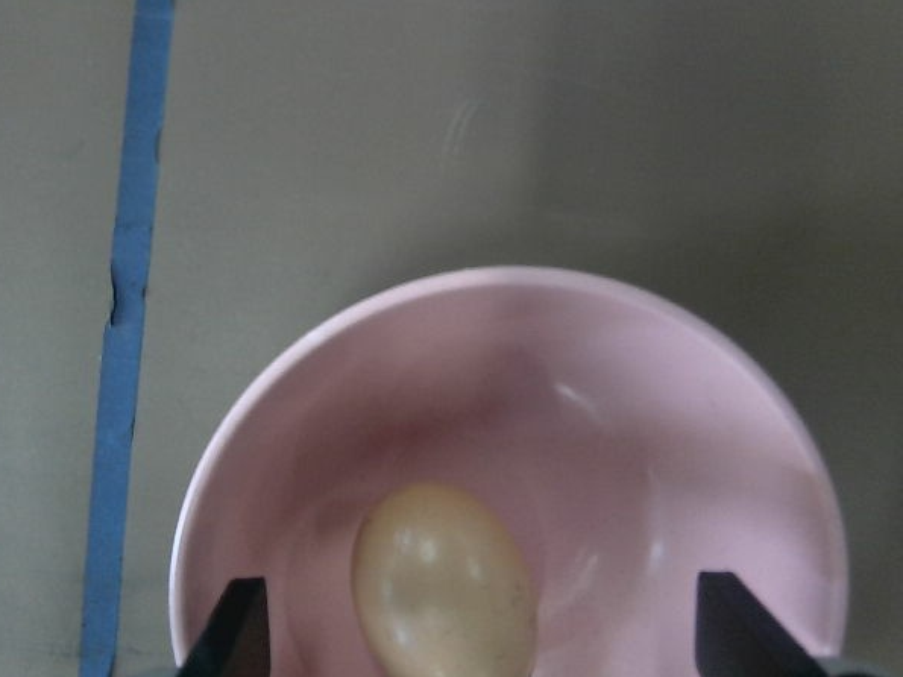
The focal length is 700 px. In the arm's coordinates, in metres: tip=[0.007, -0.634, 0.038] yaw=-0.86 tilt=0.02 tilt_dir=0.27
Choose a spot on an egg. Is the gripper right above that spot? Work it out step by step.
Egg: at (442, 583)
Going straight down, the gripper lands at: (473, 581)
Gap right in the picture ≈ -0.007 m
Gap up in the picture ≈ -0.001 m
Picture right, in the arm's axes = (cos(yaw), sin(yaw)) = (cos(-0.86), sin(-0.86)) = (0.652, -0.758)
Picture up, in the arm's axes = (-sin(yaw), cos(yaw)) = (0.758, 0.652)
Move = gap right × picture right + gap up × picture up = -0.007 × (0.652, -0.758) + (-0.001) × (0.758, 0.652) = (-0.005, 0.005) m
Goal = tip + move = (0.007, -0.634) + (-0.005, 0.005) = (0.002, -0.629) m
Length of the move = √((-0.005)² + 0.005²) = 0.007 m
Lined up (within 0.02 m)? 0.007 < 0.02, so yes
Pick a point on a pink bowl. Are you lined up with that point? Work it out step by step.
Pink bowl: at (641, 459)
Going straight down, the gripper lands at: (473, 581)
Gap right in the picture ≈ 0.046 m
Gap up in the picture ≈ 0.024 m
Picture right, in the arm's axes = (cos(yaw), sin(yaw)) = (cos(-0.86), sin(-0.86)) = (0.652, -0.758)
Picture up, in the arm's axes = (-sin(yaw), cos(yaw)) = (0.758, 0.652)
Move = gap right × picture right + gap up × picture up = 0.046 × (0.652, -0.758) + 0.024 × (0.758, 0.652) = (0.048, -0.019) m
Goal = tip + move = (0.007, -0.634) + (0.048, -0.019) = (0.055, -0.653) m
Length of the move = √(0.048² + (-0.019)²) = 0.052 m
Lined up (within 0.02 m)? 0.052 ≥ 0.02, so no
